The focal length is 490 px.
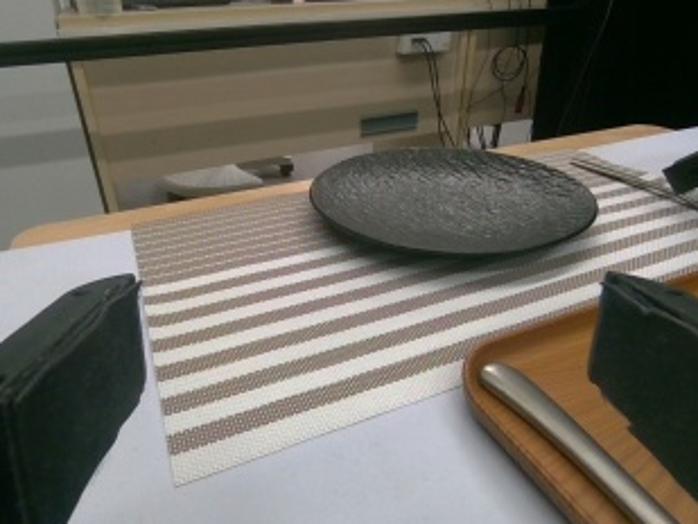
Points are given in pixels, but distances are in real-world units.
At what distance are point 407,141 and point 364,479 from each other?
5.114 feet

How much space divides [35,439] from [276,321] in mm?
207

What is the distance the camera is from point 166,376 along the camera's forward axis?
226mm

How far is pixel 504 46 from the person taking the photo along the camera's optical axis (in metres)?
1.639

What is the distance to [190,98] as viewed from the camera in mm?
1290

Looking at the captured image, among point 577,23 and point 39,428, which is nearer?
point 39,428

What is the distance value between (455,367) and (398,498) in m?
0.077

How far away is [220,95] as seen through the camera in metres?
1.323

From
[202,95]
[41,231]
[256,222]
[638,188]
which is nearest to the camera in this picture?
[256,222]

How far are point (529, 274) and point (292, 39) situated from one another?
0.915 meters

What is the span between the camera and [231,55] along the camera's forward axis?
1287mm

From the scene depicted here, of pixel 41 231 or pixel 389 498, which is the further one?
pixel 41 231

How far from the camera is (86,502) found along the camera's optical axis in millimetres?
168

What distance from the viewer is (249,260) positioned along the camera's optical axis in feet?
1.064

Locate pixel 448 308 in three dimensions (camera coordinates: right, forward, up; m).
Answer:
(0.055, 0.279, -0.026)

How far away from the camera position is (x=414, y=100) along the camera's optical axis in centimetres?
159.0

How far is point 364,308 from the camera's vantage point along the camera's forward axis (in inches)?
10.93

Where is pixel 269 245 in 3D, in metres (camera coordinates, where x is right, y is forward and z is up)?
(-0.057, 0.347, 0.012)

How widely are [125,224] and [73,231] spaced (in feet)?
0.144

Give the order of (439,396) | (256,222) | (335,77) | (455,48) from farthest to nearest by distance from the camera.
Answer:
(455,48) > (335,77) > (256,222) > (439,396)

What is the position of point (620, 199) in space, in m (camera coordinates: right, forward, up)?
(0.221, 0.418, 0.051)

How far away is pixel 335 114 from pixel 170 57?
1.653 ft

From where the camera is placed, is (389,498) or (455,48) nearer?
(389,498)
